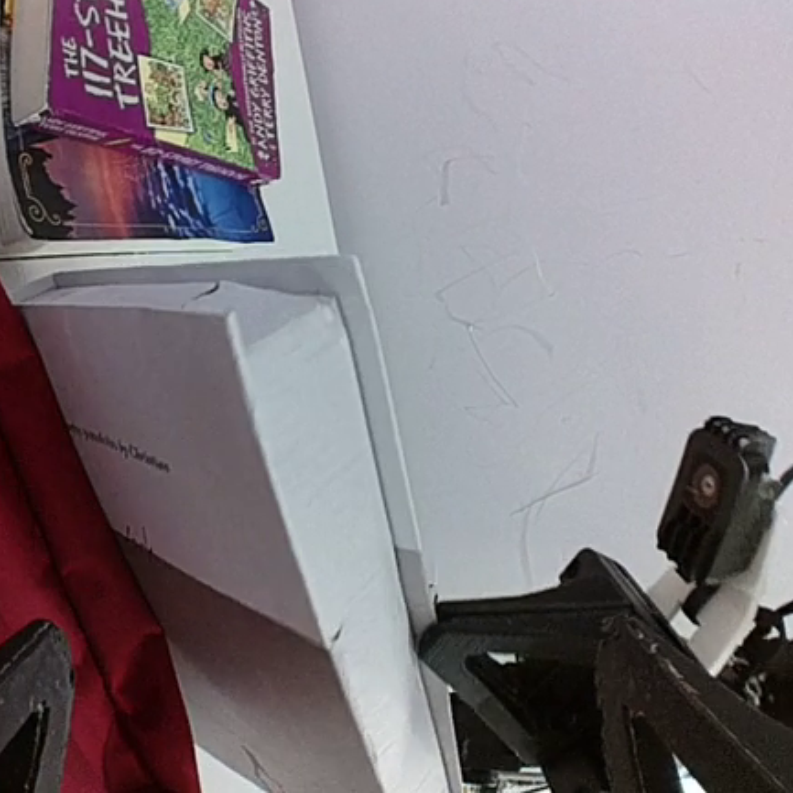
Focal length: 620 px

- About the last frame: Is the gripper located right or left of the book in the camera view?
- right
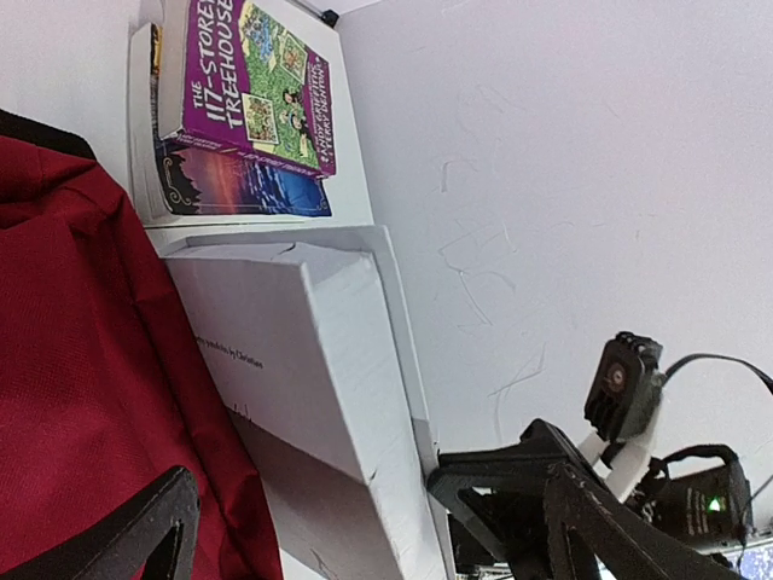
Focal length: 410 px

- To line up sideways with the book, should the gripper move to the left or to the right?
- left
